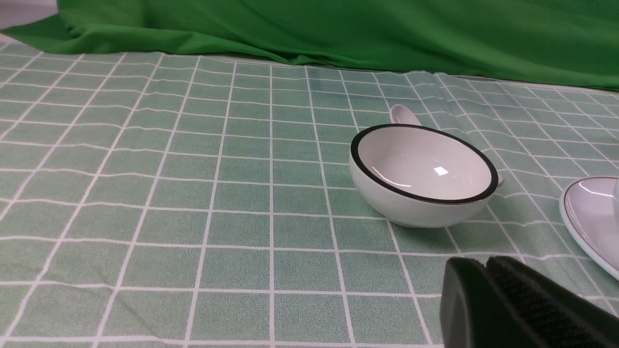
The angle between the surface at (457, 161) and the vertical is 42°.
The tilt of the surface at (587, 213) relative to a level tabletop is 15°.
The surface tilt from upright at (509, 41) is 4°.
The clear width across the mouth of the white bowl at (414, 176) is 11 cm.
